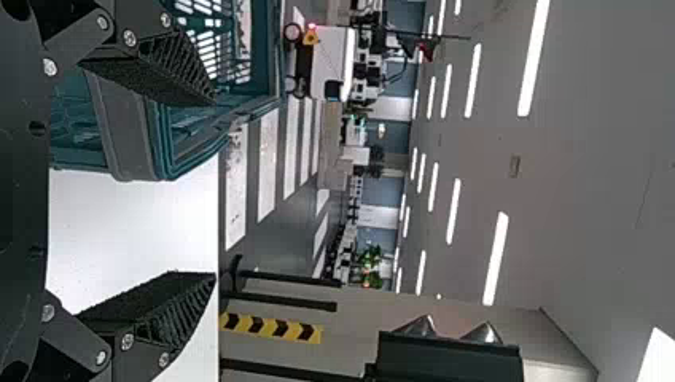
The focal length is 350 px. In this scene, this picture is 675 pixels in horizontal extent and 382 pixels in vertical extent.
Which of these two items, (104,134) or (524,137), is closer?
(104,134)

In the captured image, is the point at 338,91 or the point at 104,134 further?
the point at 338,91

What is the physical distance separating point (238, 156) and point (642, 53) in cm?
285.4

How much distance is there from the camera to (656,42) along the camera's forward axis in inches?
83.54

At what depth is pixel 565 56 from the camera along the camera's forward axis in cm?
313.6

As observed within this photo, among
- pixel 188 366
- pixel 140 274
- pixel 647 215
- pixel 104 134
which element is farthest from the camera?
pixel 647 215

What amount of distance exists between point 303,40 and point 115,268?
10.669 ft

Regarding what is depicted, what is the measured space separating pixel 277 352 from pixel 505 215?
9.930ft

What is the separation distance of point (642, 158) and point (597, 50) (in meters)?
1.08

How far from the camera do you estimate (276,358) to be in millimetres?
2574

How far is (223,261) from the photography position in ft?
8.54

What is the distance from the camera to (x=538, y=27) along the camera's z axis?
144.81 inches

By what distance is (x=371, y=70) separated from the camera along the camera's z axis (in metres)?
9.19

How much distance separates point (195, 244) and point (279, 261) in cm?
389.8

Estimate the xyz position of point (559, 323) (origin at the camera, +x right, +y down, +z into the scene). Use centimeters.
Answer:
(181.0, 110.0, 279.1)

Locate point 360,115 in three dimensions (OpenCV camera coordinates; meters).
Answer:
(0.627, -2.027, 9.457)

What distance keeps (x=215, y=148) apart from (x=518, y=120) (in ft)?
14.59

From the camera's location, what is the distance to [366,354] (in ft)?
8.12

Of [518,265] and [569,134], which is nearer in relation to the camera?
[569,134]

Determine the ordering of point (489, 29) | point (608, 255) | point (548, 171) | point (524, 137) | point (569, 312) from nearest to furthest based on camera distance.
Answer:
point (608, 255) → point (569, 312) → point (548, 171) → point (524, 137) → point (489, 29)

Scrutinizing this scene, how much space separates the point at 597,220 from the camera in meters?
2.47

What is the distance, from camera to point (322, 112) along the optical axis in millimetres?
6464

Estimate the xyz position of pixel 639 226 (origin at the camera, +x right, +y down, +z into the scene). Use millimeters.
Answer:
(1832, 228, 2079)
